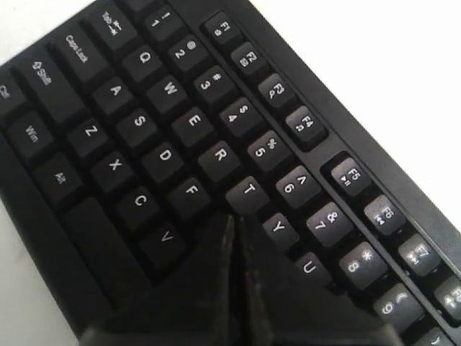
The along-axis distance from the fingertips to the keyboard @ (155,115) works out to 2.0 in.
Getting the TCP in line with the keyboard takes 1.3 in left and 1.5 in up.
